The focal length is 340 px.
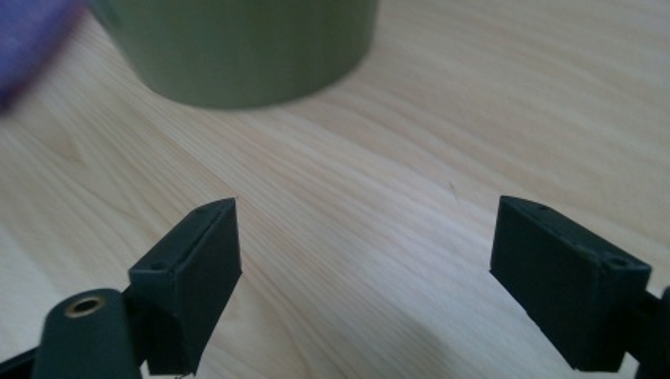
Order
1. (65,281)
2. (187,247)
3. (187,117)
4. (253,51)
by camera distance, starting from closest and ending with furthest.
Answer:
(187,247)
(65,281)
(253,51)
(187,117)

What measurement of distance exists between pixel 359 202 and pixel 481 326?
69 mm

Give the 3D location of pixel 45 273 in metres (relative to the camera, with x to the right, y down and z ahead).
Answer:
(-0.116, 0.034, 0.137)

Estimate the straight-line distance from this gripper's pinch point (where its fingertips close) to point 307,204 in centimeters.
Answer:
4.9

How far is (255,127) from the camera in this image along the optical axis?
18.4cm

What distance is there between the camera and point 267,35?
0.516 ft

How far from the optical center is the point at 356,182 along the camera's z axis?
16.3 centimetres

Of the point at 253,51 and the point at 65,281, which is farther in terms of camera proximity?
the point at 253,51

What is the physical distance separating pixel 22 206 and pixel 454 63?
0.790 feet

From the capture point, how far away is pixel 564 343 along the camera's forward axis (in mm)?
68

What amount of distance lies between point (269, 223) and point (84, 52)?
0.185 m

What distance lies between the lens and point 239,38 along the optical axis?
0.155m

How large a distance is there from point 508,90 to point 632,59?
0.094 m

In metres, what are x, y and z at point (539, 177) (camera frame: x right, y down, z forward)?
(0.099, -0.006, 0.164)

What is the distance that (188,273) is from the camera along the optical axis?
6.3 centimetres

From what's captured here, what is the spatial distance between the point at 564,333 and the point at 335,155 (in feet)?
0.404

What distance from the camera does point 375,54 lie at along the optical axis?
22.0 centimetres

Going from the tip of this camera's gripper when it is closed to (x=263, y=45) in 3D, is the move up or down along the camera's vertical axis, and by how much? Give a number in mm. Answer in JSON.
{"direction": "up", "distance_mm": 74}

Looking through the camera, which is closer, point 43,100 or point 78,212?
point 78,212

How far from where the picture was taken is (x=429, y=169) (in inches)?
6.58

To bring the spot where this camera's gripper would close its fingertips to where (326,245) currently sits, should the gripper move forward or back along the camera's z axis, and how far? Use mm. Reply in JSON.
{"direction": "forward", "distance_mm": 32}

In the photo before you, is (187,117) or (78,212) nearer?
(78,212)

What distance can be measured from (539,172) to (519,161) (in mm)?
11

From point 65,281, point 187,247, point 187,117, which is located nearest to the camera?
point 187,247

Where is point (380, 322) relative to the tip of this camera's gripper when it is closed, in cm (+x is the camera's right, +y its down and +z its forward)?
(0.8, 4.3, 1.4)

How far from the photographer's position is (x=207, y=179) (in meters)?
0.164

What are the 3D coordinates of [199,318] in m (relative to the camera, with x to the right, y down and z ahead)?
(-0.026, 0.025, 0.066)
